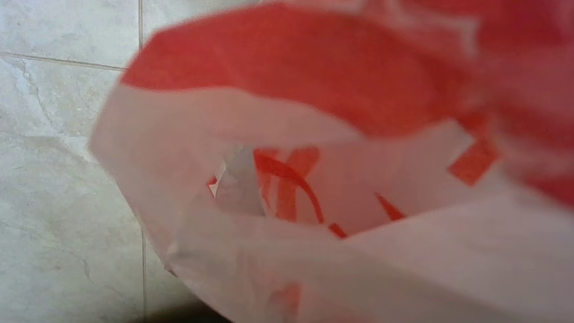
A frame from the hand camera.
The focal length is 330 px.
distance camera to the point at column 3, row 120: 30 centimetres
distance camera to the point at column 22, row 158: 32 centimetres
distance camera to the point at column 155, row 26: 28 centimetres
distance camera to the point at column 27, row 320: 45 centimetres
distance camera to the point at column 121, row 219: 39 centimetres
